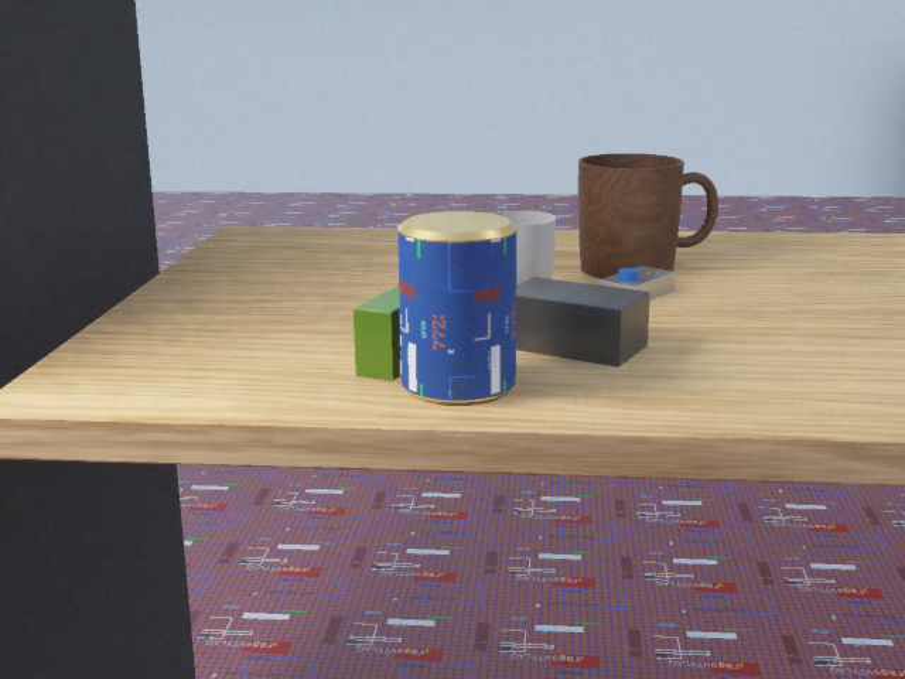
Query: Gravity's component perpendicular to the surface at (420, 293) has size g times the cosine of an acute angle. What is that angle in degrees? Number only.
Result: 90
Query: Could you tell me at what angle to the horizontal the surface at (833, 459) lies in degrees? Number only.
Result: 90
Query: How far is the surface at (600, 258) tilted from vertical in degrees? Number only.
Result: 4
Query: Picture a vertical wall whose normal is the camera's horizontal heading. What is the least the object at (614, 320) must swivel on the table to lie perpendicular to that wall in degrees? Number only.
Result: 60
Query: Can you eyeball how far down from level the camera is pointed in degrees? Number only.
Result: 18
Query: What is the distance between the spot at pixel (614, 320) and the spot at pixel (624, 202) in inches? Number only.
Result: 9.2
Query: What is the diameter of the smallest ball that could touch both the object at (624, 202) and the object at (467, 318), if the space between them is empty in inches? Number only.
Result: 10.4
